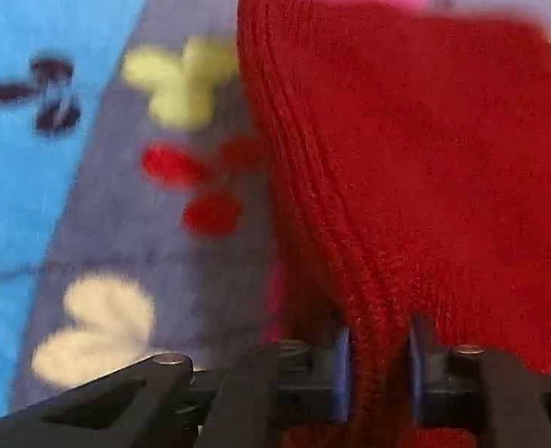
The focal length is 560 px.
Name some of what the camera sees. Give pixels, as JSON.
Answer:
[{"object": "red knit cloth", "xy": [546, 174]}]

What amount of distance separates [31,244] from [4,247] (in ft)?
0.04

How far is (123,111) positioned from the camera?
11.26 inches

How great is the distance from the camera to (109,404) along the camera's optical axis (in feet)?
0.28

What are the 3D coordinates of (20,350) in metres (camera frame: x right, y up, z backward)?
(-0.110, -0.054, -0.214)

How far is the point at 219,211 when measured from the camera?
274 mm

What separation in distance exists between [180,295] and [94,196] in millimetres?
63

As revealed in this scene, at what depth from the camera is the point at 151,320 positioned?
0.24 metres

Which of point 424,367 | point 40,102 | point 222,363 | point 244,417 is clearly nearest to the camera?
point 244,417

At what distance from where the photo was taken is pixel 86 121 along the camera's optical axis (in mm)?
275

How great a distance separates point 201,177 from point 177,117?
0.129 ft

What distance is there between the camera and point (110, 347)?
0.743 feet

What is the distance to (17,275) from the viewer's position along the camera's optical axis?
228mm

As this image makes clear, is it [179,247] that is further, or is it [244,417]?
[179,247]

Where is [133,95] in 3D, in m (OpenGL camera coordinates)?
(-0.079, 0.069, -0.293)

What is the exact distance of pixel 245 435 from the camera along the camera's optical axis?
74mm

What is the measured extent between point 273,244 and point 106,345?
0.314ft

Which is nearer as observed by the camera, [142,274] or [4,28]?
[142,274]
